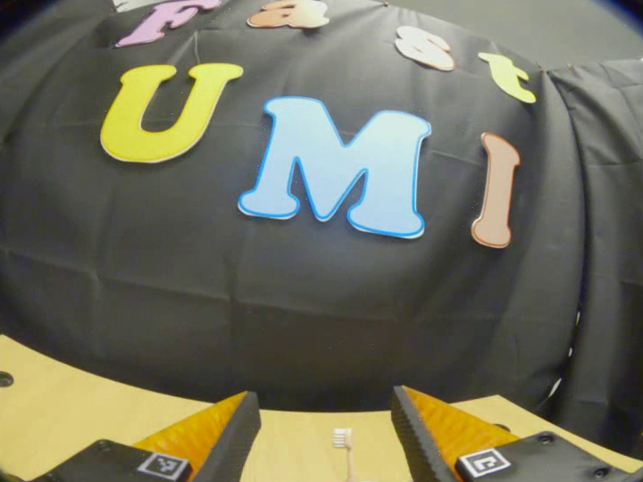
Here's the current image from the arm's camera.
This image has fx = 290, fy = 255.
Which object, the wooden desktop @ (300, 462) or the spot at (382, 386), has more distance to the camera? I'd go with the spot at (382, 386).
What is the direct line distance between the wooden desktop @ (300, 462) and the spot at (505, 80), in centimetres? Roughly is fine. Best guess: 134 centimetres.
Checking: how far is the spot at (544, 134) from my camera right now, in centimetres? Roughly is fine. Looks like 73 centimetres.
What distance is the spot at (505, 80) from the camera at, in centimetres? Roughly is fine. Maybe 74 centimetres.
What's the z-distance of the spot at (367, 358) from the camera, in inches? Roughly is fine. 24 inches or so.
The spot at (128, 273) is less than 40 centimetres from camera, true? No.
